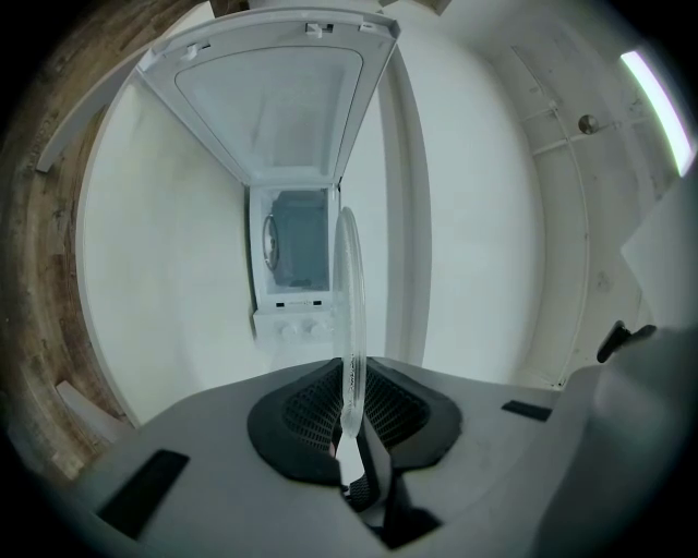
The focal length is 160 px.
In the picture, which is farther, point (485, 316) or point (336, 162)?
point (485, 316)

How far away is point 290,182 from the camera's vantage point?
0.37 metres

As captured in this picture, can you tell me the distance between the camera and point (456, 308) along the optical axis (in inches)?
31.41

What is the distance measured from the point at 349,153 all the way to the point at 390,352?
96.1cm

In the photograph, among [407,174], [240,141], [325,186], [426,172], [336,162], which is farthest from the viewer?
[407,174]

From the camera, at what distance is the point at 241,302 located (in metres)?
0.37

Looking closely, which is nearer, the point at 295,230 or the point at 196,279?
the point at 196,279

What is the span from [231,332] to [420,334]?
82.6 cm

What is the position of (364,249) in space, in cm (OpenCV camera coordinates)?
(7.4, -14.9, 81.5)

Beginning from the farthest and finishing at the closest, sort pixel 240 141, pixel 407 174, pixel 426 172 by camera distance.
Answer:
1. pixel 407 174
2. pixel 426 172
3. pixel 240 141

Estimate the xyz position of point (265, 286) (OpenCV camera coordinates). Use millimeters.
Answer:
(-231, 21, 421)

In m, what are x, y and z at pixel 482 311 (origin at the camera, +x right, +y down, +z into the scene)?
(0.827, 0.204, 0.855)

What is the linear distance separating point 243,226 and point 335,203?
0.827 ft

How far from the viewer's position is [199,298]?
0.688 ft

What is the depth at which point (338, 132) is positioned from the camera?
200 mm

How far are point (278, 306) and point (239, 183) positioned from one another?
0.34 meters

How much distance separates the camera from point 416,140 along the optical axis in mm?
712

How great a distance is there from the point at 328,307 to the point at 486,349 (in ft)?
3.98

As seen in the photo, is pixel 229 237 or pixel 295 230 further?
pixel 295 230

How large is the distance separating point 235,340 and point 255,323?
79mm

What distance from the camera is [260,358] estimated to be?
1.511 ft

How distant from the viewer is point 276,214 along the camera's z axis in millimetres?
407

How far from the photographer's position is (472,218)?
76.4cm
